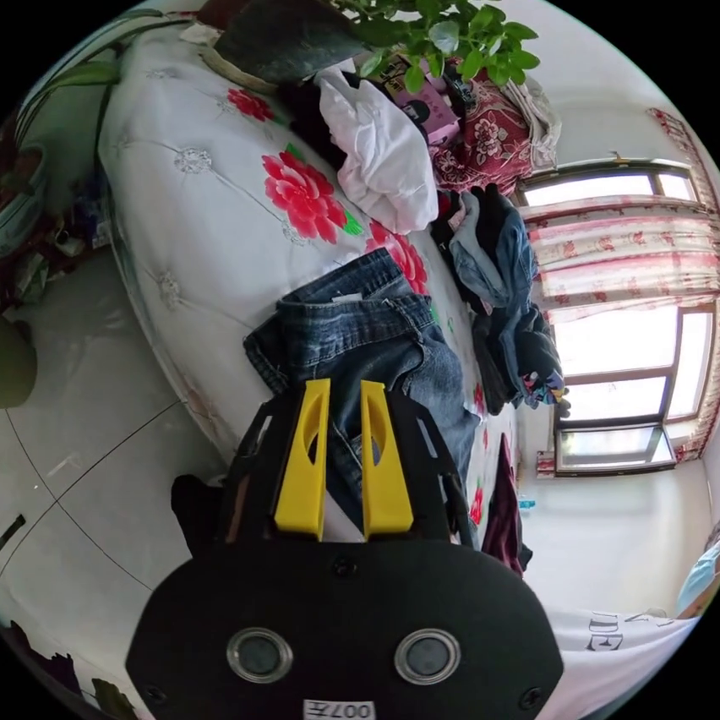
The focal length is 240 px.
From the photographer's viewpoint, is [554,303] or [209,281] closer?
[209,281]

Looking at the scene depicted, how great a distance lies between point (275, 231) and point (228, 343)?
0.418 feet

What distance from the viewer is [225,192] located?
178 mm

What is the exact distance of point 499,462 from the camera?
44.07 inches

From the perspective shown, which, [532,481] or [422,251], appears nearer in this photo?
[422,251]

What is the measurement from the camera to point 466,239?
1.966 feet

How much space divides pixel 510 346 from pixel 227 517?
2.970ft

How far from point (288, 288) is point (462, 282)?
0.65 m

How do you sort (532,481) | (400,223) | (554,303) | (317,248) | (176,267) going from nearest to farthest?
1. (176,267)
2. (317,248)
3. (400,223)
4. (554,303)
5. (532,481)

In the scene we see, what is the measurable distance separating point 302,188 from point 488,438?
3.483 ft

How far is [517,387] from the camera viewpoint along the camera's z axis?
0.82m

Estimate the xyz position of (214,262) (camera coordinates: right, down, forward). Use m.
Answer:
(-0.125, -0.087, 0.175)

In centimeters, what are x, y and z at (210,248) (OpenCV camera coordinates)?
(-12.9, -10.0, 17.2)

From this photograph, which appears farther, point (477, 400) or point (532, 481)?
point (532, 481)

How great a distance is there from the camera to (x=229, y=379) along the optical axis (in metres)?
0.20

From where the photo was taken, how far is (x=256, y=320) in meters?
0.20

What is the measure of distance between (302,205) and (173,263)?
17.0 cm

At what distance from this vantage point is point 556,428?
2.22 metres

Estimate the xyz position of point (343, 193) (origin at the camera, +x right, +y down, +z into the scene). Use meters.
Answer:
(-0.024, -0.269, 0.334)

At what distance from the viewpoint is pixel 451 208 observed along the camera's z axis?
0.63m

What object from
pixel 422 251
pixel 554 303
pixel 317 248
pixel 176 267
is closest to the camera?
pixel 176 267

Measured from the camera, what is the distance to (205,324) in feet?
0.59

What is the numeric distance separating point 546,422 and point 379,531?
10.523ft
